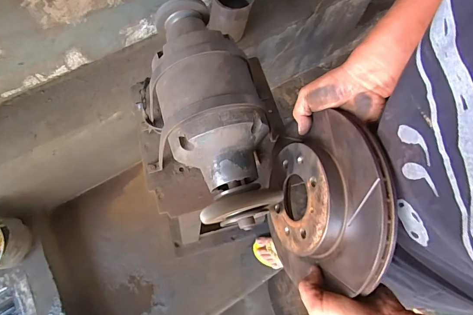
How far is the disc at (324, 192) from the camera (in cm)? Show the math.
Endpoints: (331, 109), (332, 290)
Real size ~ 24.6 cm
Size in pixels = sqrt((332 - 331)**2 + (290 - 109)**2) = 181 px
Focal length ~ 320 px
Distance = focal length * real size / size in pixels = 320 * 24.6 / 181 = 43.5 cm
